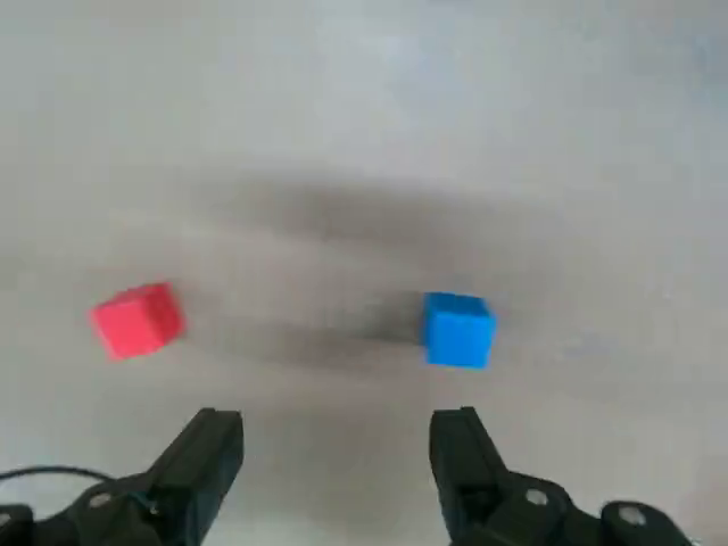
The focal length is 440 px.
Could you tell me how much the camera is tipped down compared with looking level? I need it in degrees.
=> 73
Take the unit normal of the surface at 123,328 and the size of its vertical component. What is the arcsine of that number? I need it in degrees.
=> 89
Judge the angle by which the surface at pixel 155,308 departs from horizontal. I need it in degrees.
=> 89
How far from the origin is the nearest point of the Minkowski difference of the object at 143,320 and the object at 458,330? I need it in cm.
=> 15.5
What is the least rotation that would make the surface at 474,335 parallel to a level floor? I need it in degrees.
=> 3
